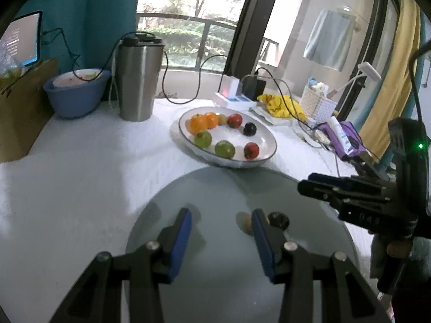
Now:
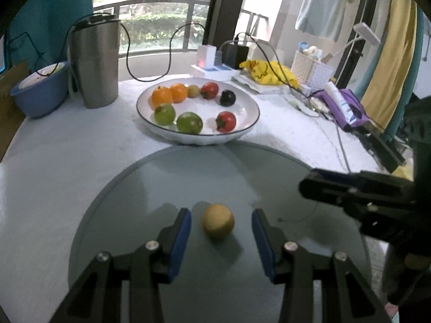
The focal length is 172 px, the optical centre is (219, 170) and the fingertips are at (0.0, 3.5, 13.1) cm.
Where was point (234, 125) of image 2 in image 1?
[258, 154]
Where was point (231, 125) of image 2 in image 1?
[256, 154]
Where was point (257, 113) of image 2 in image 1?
[275, 146]
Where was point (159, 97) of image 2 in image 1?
[198, 124]
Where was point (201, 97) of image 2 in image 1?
[227, 126]
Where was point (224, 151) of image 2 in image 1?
[249, 175]
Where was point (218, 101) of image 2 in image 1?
[242, 131]
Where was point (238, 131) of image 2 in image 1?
[261, 160]
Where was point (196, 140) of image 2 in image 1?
[230, 164]
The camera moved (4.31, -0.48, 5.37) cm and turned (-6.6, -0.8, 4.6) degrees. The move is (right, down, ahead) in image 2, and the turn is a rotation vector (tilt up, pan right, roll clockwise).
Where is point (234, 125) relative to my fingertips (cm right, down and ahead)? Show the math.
Same point in image 1: (258, 154)
Lens distortion: small
Corrected for the turn = (258, 154) rotated by (6.6, 0.8, -4.6) degrees = (259, 130)
Parallax in x = 259 - 234 = 25 px
Pixels from centre = 259 - 219 = 40 px
Depth = (focal length * move right - pixels from centre * move ahead) / parallax = (172 * 4.31 - 40 * 5.37) / 25 = (741.32 - 214.8) / 25 = 526.52 / 25 = 21.1 cm
Right of the camera ≈ 1.9 cm
Down from the camera ≈ -5.7 cm
From the fingertips = (right, down, depth) - fingertips = (1.9, -5.7, 21.1) - (0.0, 3.5, 13.1) = (1.9, -9.2, 8.0) cm
Between the fingers? no
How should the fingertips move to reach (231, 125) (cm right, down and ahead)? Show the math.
Same point in image 1: (256, 154)
Lens distortion: small
Corrected for the turn = (256, 154) rotated by (6.6, 0.8, -4.6) degrees = (257, 131)
Parallax in x = 257 - 231 = 26 px
Pixels from centre = 257 - 219 = 38 px
Depth = (focal length * move right - pixels from centre * move ahead) / parallax = (172 * 4.31 - 38 * 5.37) / 26 = (741.32 - 204.06) / 26 = 537.26 / 26 = 20.7 cm
Right of the camera ≈ 1.5 cm
Down from the camera ≈ -5.6 cm
From the fingertips = (right, down, depth) - fingertips = (1.5, -5.6, 20.7) - (0.0, 3.5, 13.1) = (1.5, -9.1, 7.6) cm
Between the fingers? no
